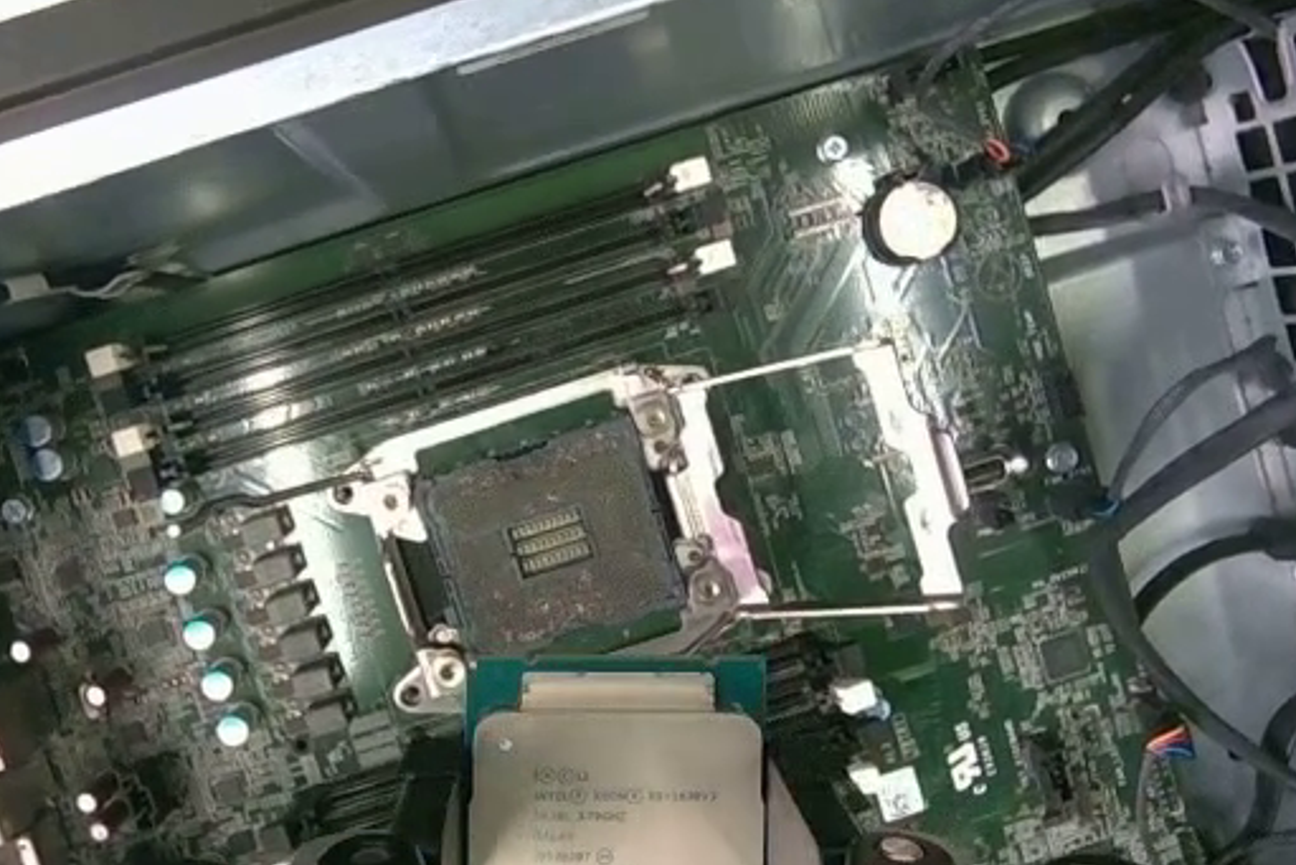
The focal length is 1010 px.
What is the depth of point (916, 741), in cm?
26.9
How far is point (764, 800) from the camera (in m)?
0.14
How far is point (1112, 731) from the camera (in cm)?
27.0
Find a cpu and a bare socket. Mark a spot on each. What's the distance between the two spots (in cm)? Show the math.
Cpu: at (617, 810), depth ≈ 14.2 cm
Bare socket: at (546, 539), depth ≈ 26.0 cm
Gap in the image plane ≈ 2.4 cm
Depth gap = 26.0 - 14.2 = 11.8 cm
Straight-line distance = √(gap in the image plane² + depth gap²) = √(2.4² + 11.8²) = 12.0 cm
